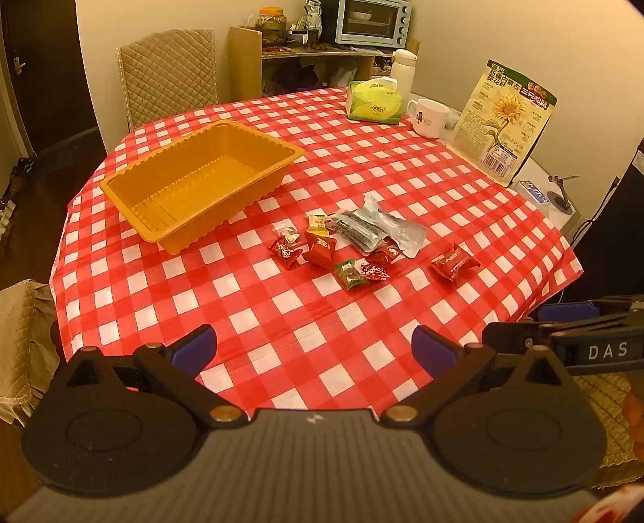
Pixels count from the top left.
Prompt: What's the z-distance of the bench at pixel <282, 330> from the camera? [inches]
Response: 12.7 in.

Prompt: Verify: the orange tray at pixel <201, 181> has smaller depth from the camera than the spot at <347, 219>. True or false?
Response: False.

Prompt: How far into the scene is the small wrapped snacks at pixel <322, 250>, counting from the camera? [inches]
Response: About 14.7 in from the camera.

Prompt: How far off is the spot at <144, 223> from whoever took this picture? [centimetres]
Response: It's 41.7 cm away.

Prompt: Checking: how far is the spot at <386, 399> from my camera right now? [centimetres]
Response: Looks like 28.2 cm.

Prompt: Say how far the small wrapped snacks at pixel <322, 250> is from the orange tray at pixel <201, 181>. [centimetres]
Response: They're about 27.1 cm apart.

